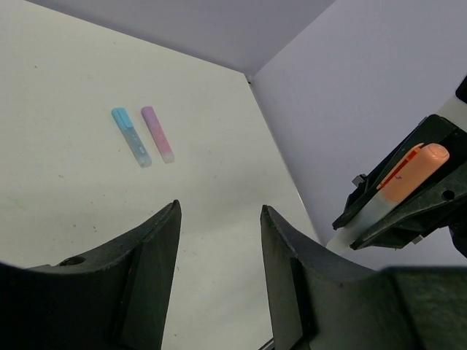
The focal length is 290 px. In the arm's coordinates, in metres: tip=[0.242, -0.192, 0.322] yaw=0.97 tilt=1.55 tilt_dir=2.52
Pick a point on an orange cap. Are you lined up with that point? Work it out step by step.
Orange cap: pixel (406, 178)
Spot straight below the gripper: (54, 311)
Error right in the image: about 0.098 m
Error up in the image: about 0.036 m
Image right, in the arm's axes = (cos(yaw), sin(yaw)) = (cos(0.97), sin(0.97)) = (0.565, 0.825)
Image up, in the arm's axes = (-sin(yaw), cos(yaw)) = (-0.825, 0.565)
Move = error right * image right + error up * image up = 0.098 * (0.565, 0.825) + 0.036 * (-0.825, 0.565) = (0.026, 0.101) m
New position = tip + move = (0.242, -0.192) + (0.026, 0.101) = (0.268, -0.091) m
Length of the move = sqrt(0.026^2 + 0.101^2) = 0.104 m
Lined up (within 0.02 m)? 0.104 >= 0.02, so no
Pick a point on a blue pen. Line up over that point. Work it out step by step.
Blue pen: pixel (119, 113)
Spot straight below the gripper: (54, 311)
Error right in the image: about -0.017 m (as if seen from straight overhead; perspective puts the point's pixel right of the landing spot)
Error up in the image: about 0.320 m
Image right, in the arm's axes = (cos(yaw), sin(yaw)) = (cos(0.97), sin(0.97)) = (0.565, 0.825)
Image up, in the arm's axes = (-sin(yaw), cos(yaw)) = (-0.825, 0.565)
Move = error right * image right + error up * image up = -0.017 * (0.565, 0.825) + 0.320 * (-0.825, 0.565) = (-0.274, 0.167) m
New position = tip + move = (0.242, -0.192) + (-0.274, 0.167) = (-0.032, -0.025) m
Length of the move = sqrt((-0.274)^2 + 0.167^2) = 0.321 m
Lined up to begin with (within 0.02 m)? 0.321 >= 0.02, so no
